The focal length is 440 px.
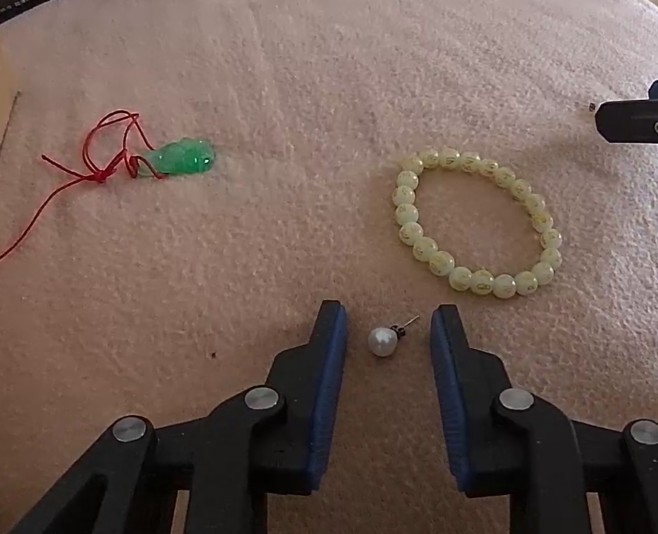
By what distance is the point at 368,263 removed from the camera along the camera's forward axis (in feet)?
0.448

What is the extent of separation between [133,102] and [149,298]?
10.0 centimetres

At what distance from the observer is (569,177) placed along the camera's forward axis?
0.517 ft

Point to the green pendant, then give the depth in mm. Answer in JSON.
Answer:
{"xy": [184, 158], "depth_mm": 156}

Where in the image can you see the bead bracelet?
(477, 223)

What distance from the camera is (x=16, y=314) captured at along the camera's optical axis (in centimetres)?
12.2

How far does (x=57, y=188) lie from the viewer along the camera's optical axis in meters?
0.149

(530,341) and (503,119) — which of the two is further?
(503,119)

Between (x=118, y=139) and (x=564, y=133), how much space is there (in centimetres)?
19.7

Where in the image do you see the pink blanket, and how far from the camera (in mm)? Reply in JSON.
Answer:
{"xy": [384, 58], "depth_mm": 195}

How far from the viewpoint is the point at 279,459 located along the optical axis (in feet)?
0.228

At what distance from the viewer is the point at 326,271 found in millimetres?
135

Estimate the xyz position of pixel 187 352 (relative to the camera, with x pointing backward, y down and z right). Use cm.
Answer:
(-12.0, 2.5, -4.1)

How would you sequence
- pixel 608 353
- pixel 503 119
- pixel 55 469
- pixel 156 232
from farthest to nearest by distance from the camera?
pixel 503 119, pixel 156 232, pixel 608 353, pixel 55 469

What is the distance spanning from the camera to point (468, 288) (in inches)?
5.21

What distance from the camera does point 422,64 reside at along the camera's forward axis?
0.193m

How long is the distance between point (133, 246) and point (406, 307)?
9.1 centimetres

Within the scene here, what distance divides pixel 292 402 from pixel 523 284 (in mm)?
85

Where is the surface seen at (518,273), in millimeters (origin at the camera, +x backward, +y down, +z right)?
(-135, 3, 62)

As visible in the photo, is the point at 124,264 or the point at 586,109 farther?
the point at 586,109
